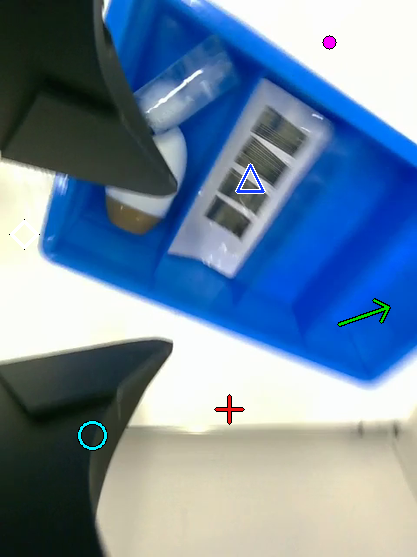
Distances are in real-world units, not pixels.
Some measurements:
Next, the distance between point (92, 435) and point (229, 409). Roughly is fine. 491 millimeters.
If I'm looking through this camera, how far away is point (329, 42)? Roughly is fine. 252 millimeters.
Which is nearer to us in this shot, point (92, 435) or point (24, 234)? Point (92, 435).
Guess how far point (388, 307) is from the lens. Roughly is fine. 367 millimeters.
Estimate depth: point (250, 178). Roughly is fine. 306 millimeters.
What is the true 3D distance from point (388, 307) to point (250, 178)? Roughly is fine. 208 millimeters.
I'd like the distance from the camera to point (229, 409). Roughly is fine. 518 millimeters.
